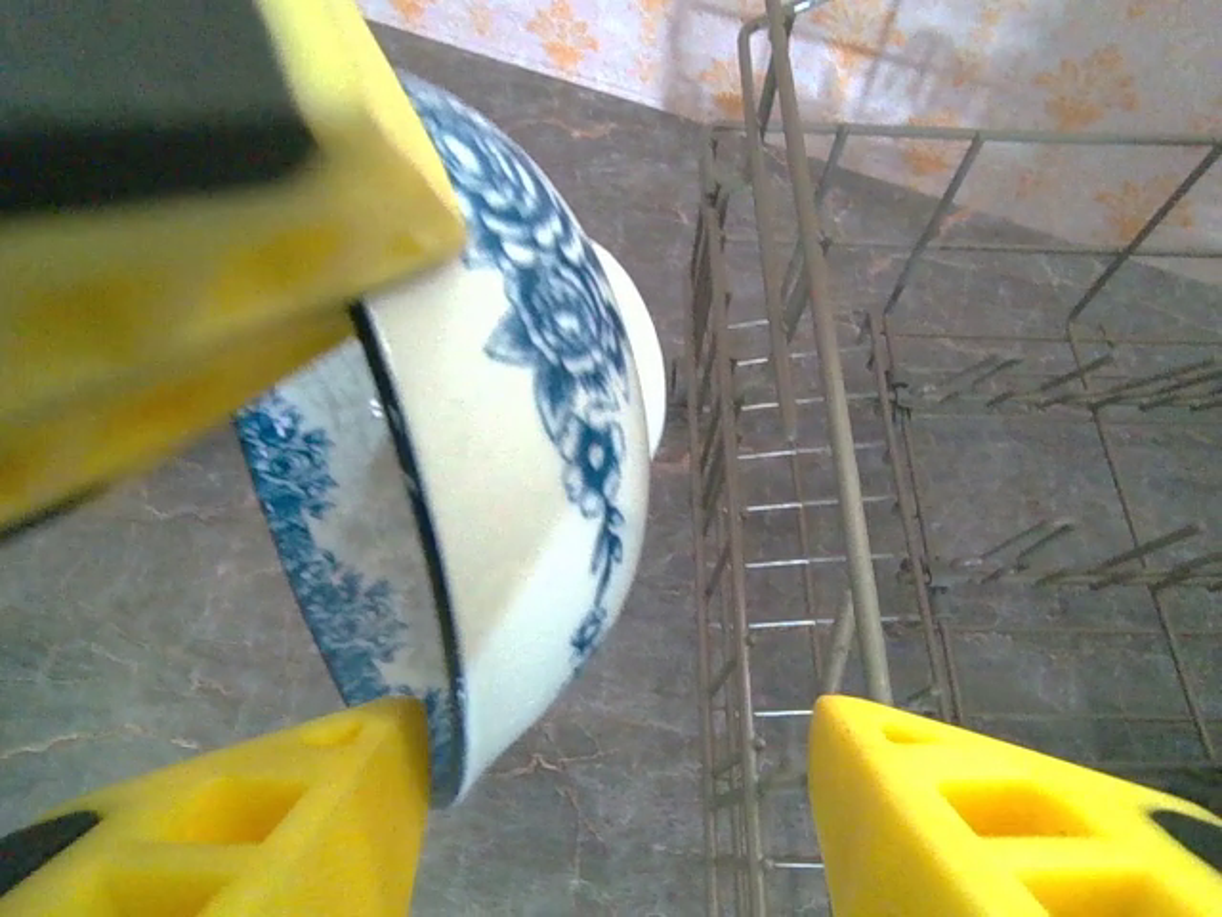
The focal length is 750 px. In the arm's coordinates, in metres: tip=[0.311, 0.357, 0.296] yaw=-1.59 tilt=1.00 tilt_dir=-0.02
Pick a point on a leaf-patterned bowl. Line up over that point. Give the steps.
Leaf-patterned bowl: pixel (451, 469)
Going straight down, the gripper lands at: (623, 852)
Error right in the image ≈ -0.016 m
Error up in the image ≈ 0.020 m
Image right, in the arm's axes = (cos(yaw), sin(yaw)) = (cos(-1.59), sin(-1.59)) = (-0.019, -1.000)
Image up, in the arm's axes = (-sin(yaw), cos(yaw)) = (1.000, -0.019)
Move = error right × image right + error up × image up = -0.016 × (-0.019, -1.000) + 0.020 × (1.000, -0.019) = (0.020, 0.016) m
Goal = tip + move = (0.311, 0.357) + (0.020, 0.016) = (0.331, 0.373) m
Distance to move = √(0.020² + 0.016²) = 0.026 m
Lined up before the move (within 0.02 m)? 0.026 ≥ 0.02, so no
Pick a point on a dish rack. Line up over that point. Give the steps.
Dish rack: pixel (957, 430)
Going straight down, the gripper lands at: (623, 852)
Error right in the image ≈ 0.200 m
Error up in the image ≈ 0.221 m
Image right, in the arm's axes = (cos(yaw), sin(yaw)) = (cos(-1.59), sin(-1.59)) = (-0.019, -1.000)
Image up, in the arm's axes = (-sin(yaw), cos(yaw)) = (1.000, -0.019)
Move = error right × image right + error up × image up = 0.200 × (-0.019, -1.000) + 0.221 × (1.000, -0.019) = (0.217, -0.204) m
Goal = tip + move = (0.311, 0.357) + (0.217, -0.204) = (0.528, 0.153) m
Distance to move = √(0.217² + (-0.204)²) = 0.298 m
Lined up before the move (within 0.02 m)? 0.298 ≥ 0.02, so no
